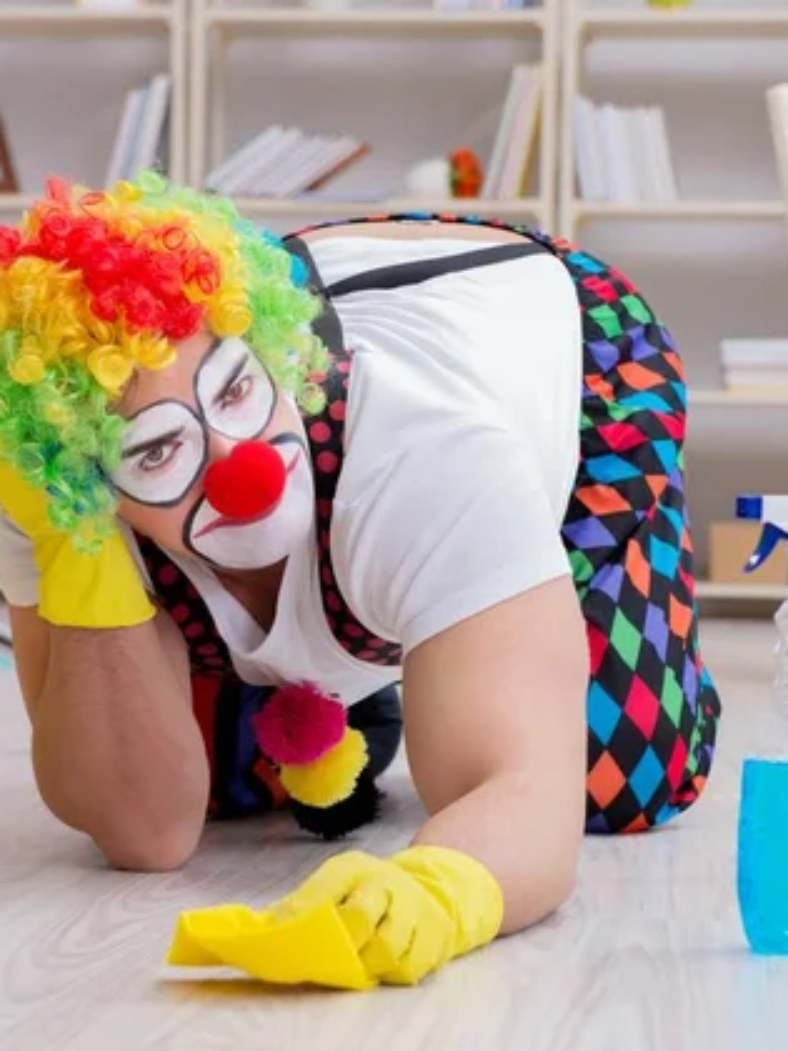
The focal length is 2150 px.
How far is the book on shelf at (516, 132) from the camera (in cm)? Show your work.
Edges: (533, 64), (501, 199)
True size ≈ 29.6 cm
Apparent size = √((533 - 501)² + (199 - 64)²) = 139 px
Depth = focal length · true size / apparent size = 2150 · 29.6 / 139 = 457.8 cm
